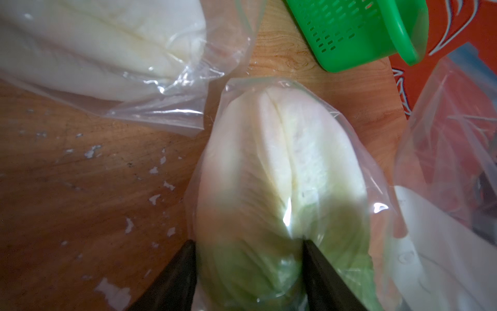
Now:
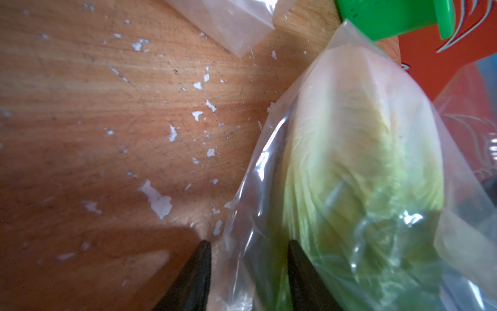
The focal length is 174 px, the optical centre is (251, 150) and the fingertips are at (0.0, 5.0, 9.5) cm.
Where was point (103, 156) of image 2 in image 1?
[57, 267]
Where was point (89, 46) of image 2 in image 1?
[42, 170]
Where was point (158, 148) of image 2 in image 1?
[114, 244]
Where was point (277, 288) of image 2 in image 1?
out of view
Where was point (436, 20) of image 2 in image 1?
[396, 49]
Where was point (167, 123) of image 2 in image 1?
[123, 216]
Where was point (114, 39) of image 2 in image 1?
[66, 155]
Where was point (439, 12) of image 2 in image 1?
[396, 43]
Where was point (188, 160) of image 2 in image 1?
[146, 246]
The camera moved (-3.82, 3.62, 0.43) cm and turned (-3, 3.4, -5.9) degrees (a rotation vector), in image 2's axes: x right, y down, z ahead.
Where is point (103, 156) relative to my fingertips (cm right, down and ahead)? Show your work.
Same point in image 1: (57, 267)
Lens distortion: small, but non-square pixels can throw off triangulation
Depth by eye ~ 7.7 cm
Right of the camera = (x - centre x) * depth / focal length = (103 - 251) * 7.7 / 174 = -6.5 cm
Down from the camera = (y - centre y) * depth / focal length = (156 - 150) * 7.7 / 174 = 0.3 cm
Offset = (right, down, depth) - fingertips = (-6.5, 0.3, 7.7) - (0.0, 5.0, 9.5) = (-6.5, -4.7, -1.8) cm
Between the fingers? no
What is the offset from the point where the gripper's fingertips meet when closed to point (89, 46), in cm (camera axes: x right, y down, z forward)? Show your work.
Same point in image 1: (42, 170)
Lens distortion: small, but non-square pixels can throw off triangulation
Depth by eye ~ 7.6 cm
Right of the camera ~ -7.1 cm
Down from the camera ~ -4.2 cm
Offset = (right, down, depth) - fingertips = (-7.1, -4.2, 7.6) - (0.0, 5.0, 9.5) = (-7.1, -9.2, -1.9) cm
Between the fingers? no
